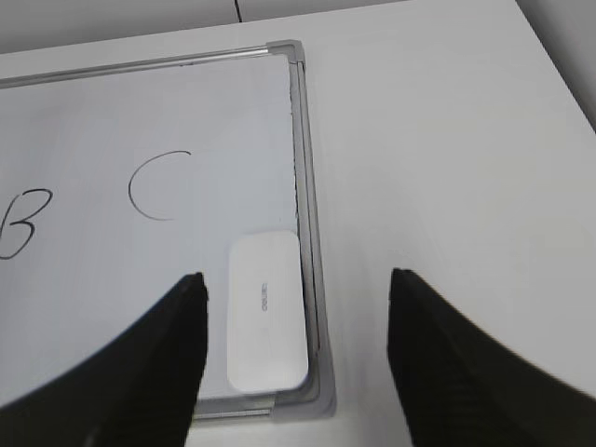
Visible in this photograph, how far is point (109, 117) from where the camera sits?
555mm

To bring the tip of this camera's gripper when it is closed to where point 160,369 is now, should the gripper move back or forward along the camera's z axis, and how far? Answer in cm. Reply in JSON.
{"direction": "back", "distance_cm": 3.8}

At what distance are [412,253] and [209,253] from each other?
0.606 ft

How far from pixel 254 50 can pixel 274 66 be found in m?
0.04

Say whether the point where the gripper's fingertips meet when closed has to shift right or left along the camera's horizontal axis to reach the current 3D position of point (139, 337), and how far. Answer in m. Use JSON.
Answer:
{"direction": "left", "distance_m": 0.029}

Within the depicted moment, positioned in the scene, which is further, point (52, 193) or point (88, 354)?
point (52, 193)

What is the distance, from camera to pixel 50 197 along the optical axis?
489mm

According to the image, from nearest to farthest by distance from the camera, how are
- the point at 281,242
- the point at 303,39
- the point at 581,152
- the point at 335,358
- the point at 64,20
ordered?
the point at 335,358 < the point at 281,242 < the point at 581,152 < the point at 303,39 < the point at 64,20

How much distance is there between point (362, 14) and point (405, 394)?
0.61 meters

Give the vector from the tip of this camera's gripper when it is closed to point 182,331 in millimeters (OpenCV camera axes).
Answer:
(-24, 1, -24)

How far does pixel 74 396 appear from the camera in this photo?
68mm

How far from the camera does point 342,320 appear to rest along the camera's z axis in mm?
381

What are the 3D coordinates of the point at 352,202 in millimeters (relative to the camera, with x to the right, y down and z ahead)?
(52, -4, 450)

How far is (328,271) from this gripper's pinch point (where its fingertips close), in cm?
29.1

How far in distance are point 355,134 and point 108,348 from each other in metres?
0.44

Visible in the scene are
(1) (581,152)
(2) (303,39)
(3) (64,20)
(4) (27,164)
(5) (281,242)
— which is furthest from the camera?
(3) (64,20)

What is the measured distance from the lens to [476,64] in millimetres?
546

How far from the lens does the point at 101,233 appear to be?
453 mm

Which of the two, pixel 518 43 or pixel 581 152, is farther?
pixel 518 43

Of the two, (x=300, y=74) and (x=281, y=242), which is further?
(x=300, y=74)

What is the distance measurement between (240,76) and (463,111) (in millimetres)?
269

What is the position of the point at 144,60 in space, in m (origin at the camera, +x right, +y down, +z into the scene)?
(-0.207, -0.194, 0.613)

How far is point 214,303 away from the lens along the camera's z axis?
39.4 cm

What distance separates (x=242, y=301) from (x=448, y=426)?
31.0cm

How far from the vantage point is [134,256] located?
17.01 inches

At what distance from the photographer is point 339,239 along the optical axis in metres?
0.43

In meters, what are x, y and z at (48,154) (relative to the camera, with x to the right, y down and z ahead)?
(-0.289, -0.060, 0.529)
